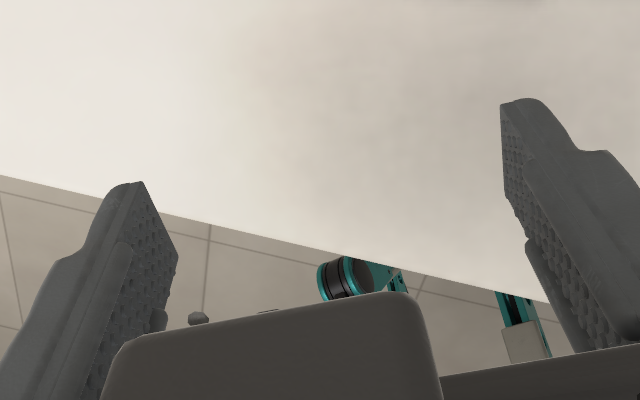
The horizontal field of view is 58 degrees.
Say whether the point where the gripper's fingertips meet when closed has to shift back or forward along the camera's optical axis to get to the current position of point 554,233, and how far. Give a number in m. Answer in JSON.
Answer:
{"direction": "back", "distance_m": 0.039}

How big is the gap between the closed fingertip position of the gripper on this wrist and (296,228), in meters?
0.109

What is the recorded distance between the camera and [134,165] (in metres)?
0.257

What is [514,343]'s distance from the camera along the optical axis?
1.988ft

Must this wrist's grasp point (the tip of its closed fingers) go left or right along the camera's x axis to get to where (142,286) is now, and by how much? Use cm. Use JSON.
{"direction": "left", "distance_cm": 4.5}

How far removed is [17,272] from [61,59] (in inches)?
57.03

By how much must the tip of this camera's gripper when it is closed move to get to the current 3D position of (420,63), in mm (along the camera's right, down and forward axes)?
(35, -46, 53)

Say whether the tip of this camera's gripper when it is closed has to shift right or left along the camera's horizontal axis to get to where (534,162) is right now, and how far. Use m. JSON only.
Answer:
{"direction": "right", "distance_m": 0.044}

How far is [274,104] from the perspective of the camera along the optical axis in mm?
229

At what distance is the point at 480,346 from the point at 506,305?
2.768ft

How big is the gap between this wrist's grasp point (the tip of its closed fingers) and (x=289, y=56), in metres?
0.078

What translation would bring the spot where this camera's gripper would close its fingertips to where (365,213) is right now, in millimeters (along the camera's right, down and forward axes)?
(18, 10, 96)

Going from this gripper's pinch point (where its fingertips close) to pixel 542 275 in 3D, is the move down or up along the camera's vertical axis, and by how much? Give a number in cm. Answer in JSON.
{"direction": "down", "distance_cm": 2.1}

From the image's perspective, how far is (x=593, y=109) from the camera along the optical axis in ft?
0.698

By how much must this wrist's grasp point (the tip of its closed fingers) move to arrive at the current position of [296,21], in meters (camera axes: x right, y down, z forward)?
(-0.010, -0.061, 0.051)

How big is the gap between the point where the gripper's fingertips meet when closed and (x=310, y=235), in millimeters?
110

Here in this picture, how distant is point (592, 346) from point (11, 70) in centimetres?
23.4

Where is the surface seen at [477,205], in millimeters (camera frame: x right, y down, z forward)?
(67, 2, 244)

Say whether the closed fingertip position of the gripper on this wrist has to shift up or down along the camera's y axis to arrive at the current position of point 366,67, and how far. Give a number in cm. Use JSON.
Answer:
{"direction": "up", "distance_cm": 4.6}

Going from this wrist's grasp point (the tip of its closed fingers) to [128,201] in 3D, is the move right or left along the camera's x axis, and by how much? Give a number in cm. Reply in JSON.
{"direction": "left", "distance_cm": 5.1}
